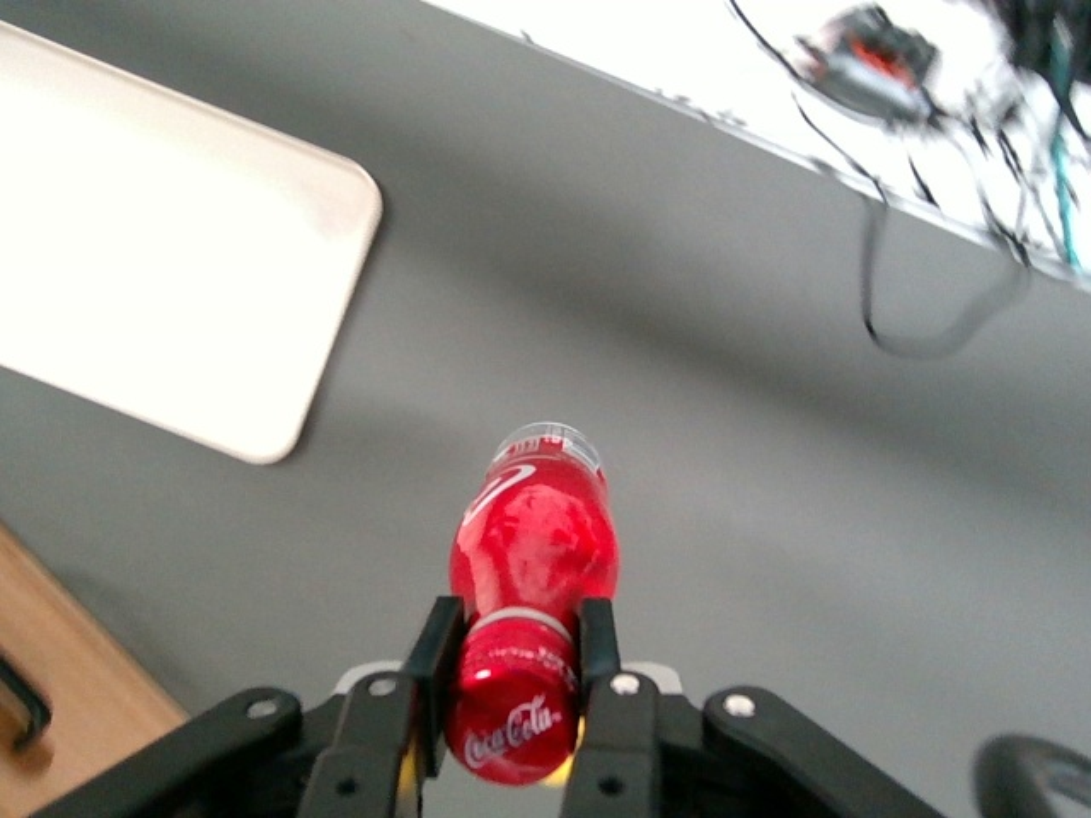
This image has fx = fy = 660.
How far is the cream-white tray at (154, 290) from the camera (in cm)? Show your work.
Real size ≈ 27.2 cm
Edge pixels: (83, 398), (199, 103)
Apparent size = √((199 − 83)² + (398 − 103)²) = 317 px
Depth = focal length × real size / apparent size = 660 × 27.2 / 317 = 56.6 cm
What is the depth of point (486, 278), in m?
0.563
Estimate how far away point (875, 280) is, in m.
0.571
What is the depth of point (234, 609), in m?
0.580
